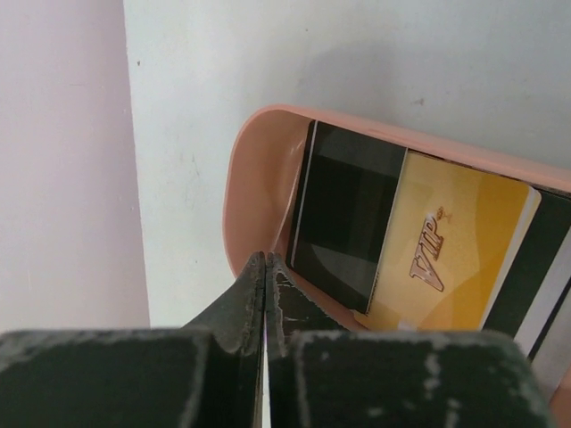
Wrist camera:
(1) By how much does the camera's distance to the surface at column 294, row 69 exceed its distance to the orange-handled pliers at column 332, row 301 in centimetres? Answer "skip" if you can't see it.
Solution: skip
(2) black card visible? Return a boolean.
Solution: True
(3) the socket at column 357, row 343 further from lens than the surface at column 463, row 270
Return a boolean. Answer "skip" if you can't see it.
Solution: skip
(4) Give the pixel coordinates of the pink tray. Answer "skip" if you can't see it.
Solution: column 247, row 192
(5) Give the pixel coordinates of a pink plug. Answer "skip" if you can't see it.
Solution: skip
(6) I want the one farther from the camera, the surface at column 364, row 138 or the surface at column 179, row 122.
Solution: Looks like the surface at column 179, row 122.
